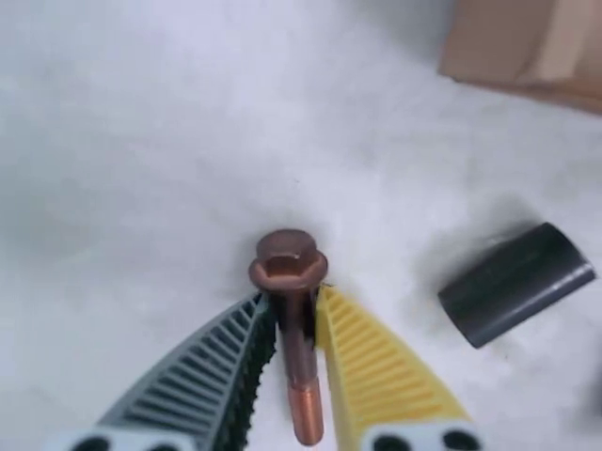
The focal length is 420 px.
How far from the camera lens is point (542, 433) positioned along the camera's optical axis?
139 mm

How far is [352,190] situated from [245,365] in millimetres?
52

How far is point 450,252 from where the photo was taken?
119mm

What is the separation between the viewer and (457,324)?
110 millimetres

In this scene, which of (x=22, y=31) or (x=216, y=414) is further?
(x=22, y=31)

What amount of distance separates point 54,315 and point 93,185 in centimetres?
4.5

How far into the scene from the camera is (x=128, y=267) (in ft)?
0.41

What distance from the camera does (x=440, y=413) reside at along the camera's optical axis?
0.269 ft

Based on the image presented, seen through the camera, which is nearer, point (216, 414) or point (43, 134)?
point (216, 414)

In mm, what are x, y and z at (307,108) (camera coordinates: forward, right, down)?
(107, 2, -29)

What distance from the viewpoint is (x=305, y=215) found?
4.59 inches

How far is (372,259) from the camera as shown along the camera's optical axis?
12.0 cm

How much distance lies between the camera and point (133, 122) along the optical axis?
0.11m

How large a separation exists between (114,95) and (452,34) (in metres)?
0.08

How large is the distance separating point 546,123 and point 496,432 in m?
0.10

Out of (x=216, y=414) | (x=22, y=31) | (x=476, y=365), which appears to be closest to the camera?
(x=216, y=414)

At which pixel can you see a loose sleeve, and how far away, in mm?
(515, 295), 105 mm

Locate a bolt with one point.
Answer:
(287, 268)

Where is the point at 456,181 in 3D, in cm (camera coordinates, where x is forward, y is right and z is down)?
(11.2, 4.1, -1.1)
